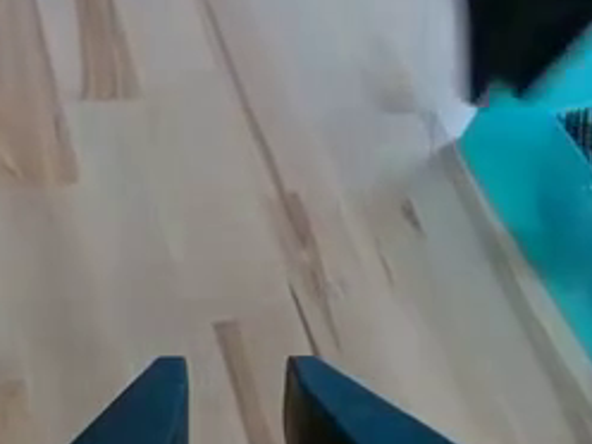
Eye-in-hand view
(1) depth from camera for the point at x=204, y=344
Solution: I'd estimate 34.0 cm.
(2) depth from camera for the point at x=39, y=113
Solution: I'd estimate 37.1 cm.
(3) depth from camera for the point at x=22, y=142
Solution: I'd estimate 35.8 cm.
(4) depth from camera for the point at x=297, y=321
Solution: I'd estimate 36.5 cm.
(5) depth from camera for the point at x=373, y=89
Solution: I'd estimate 46.8 cm.
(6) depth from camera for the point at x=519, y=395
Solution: I'd estimate 39.2 cm.
